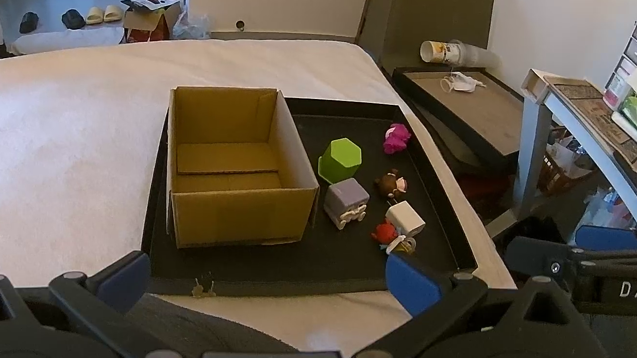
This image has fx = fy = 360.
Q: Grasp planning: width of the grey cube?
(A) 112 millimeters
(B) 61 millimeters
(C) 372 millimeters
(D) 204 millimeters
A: B
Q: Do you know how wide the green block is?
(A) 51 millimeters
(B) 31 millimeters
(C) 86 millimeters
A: A
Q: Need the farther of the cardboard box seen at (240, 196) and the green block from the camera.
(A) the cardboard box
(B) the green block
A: B
